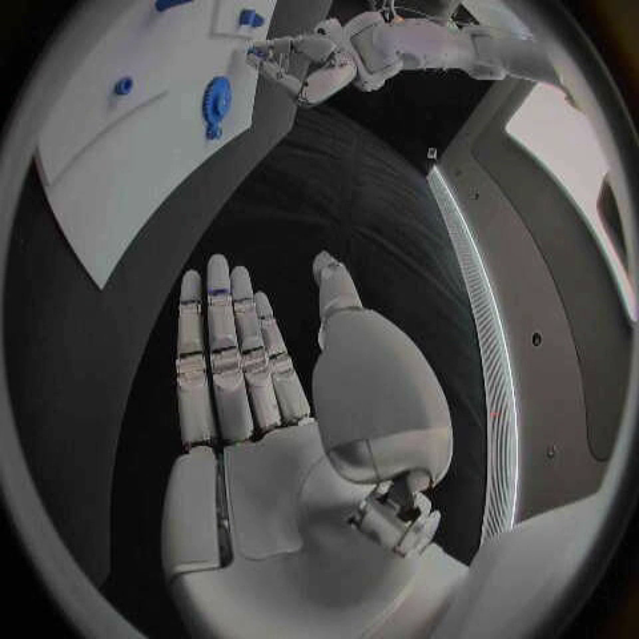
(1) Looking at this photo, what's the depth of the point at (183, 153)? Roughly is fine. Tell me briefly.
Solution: 16 cm from the camera.
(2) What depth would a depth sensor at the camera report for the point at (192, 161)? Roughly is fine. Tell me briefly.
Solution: About 18 cm.
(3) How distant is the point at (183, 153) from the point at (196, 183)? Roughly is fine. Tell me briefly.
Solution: Just about 6 cm.
